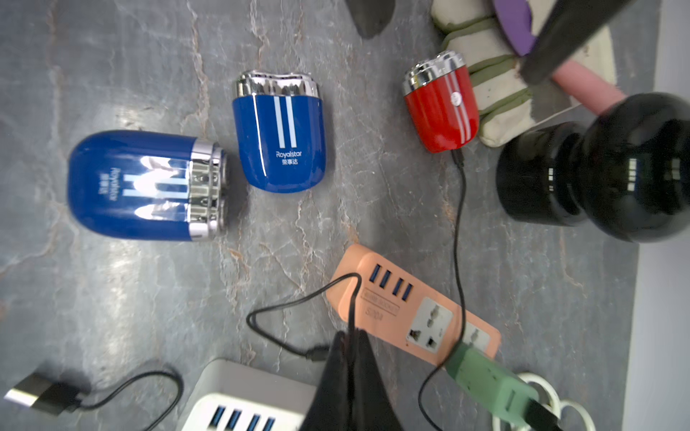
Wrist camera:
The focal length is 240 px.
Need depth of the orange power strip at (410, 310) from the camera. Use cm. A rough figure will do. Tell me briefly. 18 cm or so.
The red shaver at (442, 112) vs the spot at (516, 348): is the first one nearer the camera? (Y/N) Y
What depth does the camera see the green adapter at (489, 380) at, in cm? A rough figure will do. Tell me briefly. Depth: 17 cm.
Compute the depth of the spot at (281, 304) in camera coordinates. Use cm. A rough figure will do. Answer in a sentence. The camera is 18 cm from the spot at (281, 304).
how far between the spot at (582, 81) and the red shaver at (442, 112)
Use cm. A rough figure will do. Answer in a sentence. It comes to 18 cm.
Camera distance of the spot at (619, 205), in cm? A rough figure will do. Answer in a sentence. The spot at (619, 205) sits about 17 cm away.
